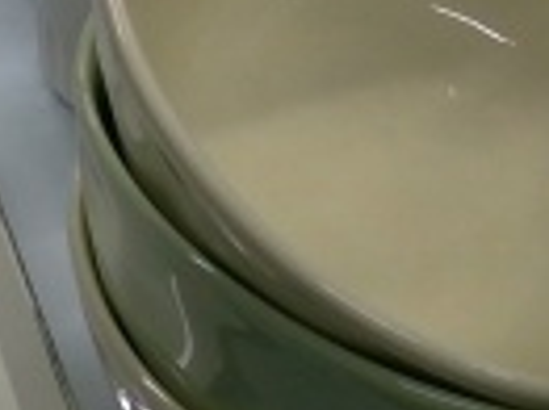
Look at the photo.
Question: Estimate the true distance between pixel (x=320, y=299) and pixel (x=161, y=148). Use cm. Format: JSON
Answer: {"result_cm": 2.5}

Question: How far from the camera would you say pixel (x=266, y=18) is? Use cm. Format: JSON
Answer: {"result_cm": 17.4}

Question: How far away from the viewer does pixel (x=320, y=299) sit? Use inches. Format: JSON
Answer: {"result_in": 4.0}

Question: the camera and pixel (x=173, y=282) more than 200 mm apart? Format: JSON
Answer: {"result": false}

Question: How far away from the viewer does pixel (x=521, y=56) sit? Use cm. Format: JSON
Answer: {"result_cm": 18.7}

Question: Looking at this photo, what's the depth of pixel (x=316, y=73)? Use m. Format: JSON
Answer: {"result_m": 0.177}

